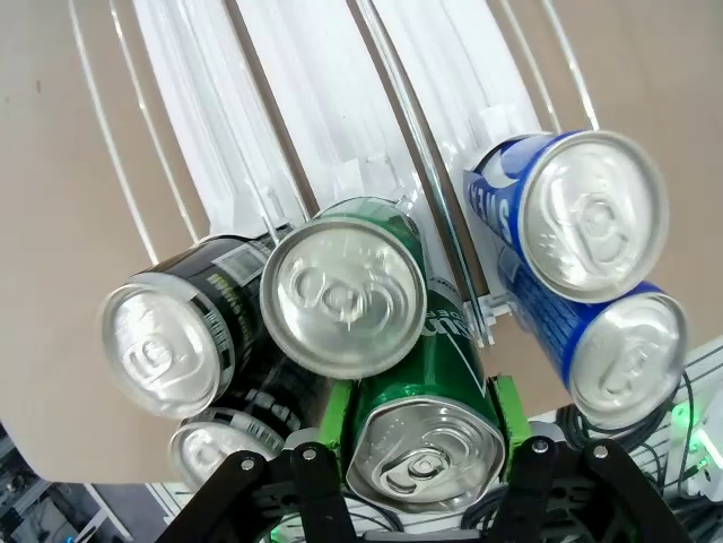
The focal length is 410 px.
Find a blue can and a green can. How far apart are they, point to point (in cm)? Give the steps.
Blue can: at (616, 351), depth ≈ 11.6 cm
Green can: at (342, 299), depth ≈ 12.1 cm
Offset across the image ≈ 9.2 cm
Depth offset = 12.1 - 11.6 = 0.5 cm
Distance = √(offset across the image² + depth offset²) = √(9.2² + 0.5²) = 9.2 cm
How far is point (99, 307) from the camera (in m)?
0.308
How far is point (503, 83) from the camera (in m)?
0.215
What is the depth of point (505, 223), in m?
0.124
